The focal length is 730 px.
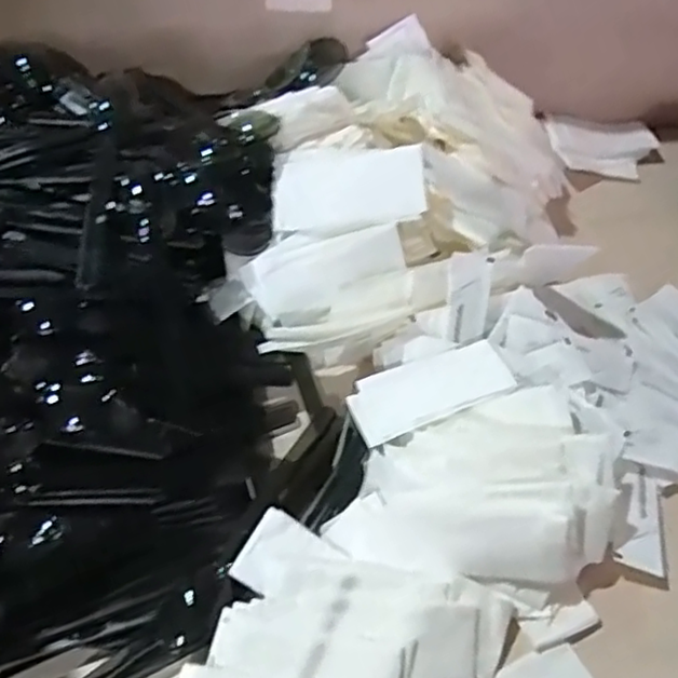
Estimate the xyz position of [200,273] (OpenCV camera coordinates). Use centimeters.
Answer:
(-9.4, -4.4, 49.3)

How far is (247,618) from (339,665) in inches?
2.14

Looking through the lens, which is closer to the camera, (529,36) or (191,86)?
(191,86)

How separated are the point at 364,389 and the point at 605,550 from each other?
0.545 ft

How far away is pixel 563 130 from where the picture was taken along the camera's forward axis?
0.609m

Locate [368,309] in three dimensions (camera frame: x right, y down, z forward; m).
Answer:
(0.019, -0.019, 0.467)

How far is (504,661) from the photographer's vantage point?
15.49 inches

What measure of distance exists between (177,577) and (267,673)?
0.071 metres

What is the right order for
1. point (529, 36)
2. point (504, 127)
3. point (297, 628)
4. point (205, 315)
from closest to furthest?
point (297, 628) → point (205, 315) → point (504, 127) → point (529, 36)

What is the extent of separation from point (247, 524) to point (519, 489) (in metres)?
0.155

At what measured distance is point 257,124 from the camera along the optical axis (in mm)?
483

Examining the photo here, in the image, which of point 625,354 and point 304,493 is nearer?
point 304,493

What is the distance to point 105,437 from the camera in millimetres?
412

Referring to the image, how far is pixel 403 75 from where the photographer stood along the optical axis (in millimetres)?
570

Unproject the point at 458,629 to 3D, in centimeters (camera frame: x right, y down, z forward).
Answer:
(6.4, 15.7, 38.9)

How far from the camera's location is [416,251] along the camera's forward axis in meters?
0.497

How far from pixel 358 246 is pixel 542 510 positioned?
0.200 m

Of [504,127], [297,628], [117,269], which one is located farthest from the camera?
[504,127]

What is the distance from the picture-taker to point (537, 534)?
39.1cm

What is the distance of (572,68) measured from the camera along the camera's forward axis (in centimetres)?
83.9

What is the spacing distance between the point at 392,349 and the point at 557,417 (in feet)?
0.358

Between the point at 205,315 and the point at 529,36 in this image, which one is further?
the point at 529,36

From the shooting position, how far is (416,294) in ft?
1.523
